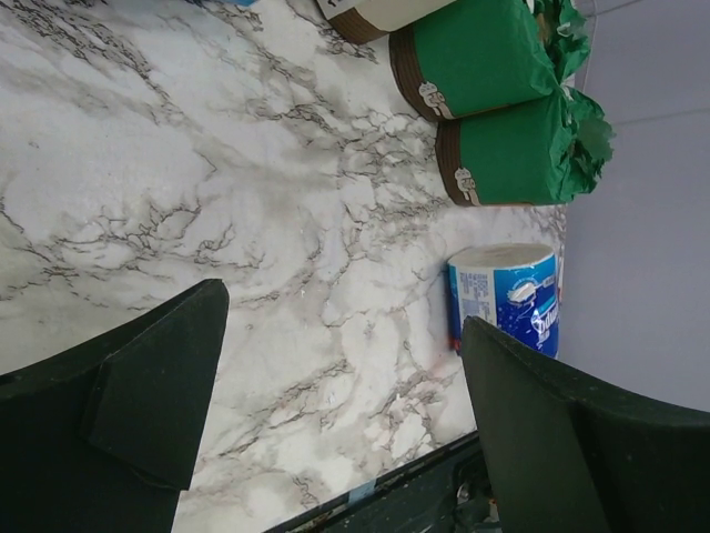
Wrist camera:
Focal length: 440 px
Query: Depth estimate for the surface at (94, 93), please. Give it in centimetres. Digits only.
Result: 21.8
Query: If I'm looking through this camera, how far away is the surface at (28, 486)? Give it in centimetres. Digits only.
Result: 6.2
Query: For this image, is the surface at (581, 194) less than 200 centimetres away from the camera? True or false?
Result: true
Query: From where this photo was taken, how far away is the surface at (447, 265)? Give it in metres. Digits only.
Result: 0.483
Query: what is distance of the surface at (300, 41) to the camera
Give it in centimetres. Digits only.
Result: 31.4
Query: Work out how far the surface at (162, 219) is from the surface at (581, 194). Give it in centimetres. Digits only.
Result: 76.2
